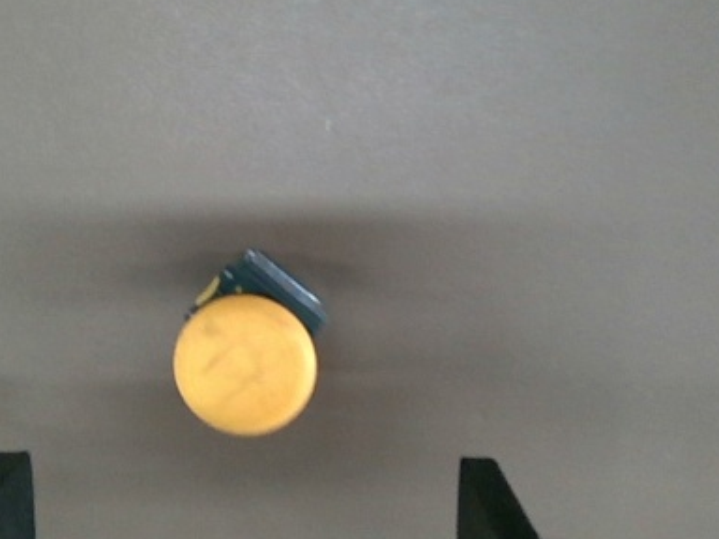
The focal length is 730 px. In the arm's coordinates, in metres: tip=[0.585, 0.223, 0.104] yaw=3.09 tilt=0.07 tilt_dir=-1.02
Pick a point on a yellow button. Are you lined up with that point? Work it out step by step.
Yellow button: at (244, 364)
Going straight down, the gripper lands at: (264, 424)
Gap right in the picture ≈ -0.006 m
Gap up in the picture ≈ 0.017 m
Picture right, in the arm's axes = (cos(yaw), sin(yaw)) = (cos(3.09), sin(3.09)) = (-0.999, 0.052)
Picture up, in the arm's axes = (-sin(yaw), cos(yaw)) = (-0.052, -0.999)
Move = gap right · picture right + gap up · picture up = -0.006 · (-0.999, 0.052) + 0.017 · (-0.052, -0.999) = (0.005, -0.017) m
Goal = tip + move = (0.585, 0.223) + (0.005, -0.017) = (0.590, 0.206) m
Length of the move = √(0.005² + (-0.017)²) = 0.018 m
Lined up (within 0.02 m)? 0.018 < 0.02, so yes
